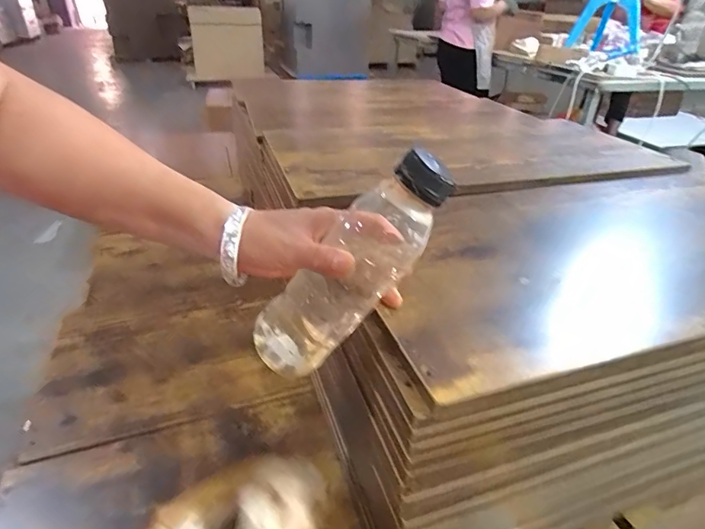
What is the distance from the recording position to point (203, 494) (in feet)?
1.100

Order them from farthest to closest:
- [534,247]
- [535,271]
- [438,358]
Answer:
[534,247] > [535,271] > [438,358]

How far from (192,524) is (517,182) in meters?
0.491

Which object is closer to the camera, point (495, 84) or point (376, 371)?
point (376, 371)

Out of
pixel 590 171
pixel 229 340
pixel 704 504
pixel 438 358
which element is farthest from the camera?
pixel 229 340

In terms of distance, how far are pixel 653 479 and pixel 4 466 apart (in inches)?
58.36

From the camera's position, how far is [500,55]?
2.563m

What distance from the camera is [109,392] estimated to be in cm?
57.9

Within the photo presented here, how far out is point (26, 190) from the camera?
0.331 meters

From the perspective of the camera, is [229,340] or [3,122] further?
[229,340]

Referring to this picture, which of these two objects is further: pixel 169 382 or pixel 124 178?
pixel 169 382

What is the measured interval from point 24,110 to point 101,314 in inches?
18.57

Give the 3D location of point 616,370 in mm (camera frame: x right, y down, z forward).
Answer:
(183, 74, 305)

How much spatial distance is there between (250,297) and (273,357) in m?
0.438

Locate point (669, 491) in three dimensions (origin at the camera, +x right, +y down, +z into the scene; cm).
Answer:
(32.1, 23.0, 44.4)

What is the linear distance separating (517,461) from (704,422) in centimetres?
21.5

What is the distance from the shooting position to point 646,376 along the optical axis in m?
0.324

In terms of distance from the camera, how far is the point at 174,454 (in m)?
0.504

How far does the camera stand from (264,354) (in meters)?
0.343

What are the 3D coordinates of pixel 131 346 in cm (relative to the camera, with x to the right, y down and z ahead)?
(-32.8, 12.2, 65.2)

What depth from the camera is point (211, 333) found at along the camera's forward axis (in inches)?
26.48

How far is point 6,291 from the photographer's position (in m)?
1.686

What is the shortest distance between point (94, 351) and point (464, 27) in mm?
2607
